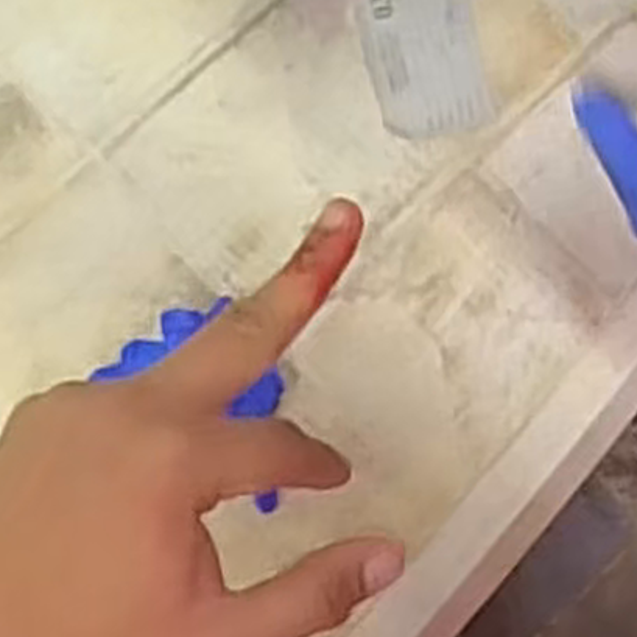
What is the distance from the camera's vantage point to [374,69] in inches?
31.68

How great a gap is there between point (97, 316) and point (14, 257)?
6.6 cm

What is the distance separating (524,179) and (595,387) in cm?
14.1

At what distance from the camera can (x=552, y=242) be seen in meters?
0.768

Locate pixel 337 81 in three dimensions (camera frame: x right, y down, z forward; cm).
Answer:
(1.3, -15.2, 80.7)

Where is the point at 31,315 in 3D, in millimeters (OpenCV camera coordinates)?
(-177, -1, 778)

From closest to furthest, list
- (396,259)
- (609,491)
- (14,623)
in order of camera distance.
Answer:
(14,623) → (396,259) → (609,491)

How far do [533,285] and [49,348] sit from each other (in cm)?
30.2

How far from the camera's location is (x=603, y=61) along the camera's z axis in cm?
79.5

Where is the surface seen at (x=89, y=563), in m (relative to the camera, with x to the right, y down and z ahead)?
(-0.062, 0.066, 0.334)

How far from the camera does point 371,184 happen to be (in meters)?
0.785

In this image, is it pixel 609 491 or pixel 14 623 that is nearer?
pixel 14 623

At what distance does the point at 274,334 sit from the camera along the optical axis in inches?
14.48

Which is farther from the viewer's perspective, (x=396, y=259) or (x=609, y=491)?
(x=609, y=491)

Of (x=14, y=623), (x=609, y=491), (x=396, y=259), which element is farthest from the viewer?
(x=609, y=491)

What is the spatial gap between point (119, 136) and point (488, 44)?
24.5 cm

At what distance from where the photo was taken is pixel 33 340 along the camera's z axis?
773mm

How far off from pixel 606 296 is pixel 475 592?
0.655 feet

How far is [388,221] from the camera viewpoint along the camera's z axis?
2.554 ft

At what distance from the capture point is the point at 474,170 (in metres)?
0.789

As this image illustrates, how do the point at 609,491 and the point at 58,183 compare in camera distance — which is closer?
the point at 58,183

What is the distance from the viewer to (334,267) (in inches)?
14.93

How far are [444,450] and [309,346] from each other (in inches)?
4.12
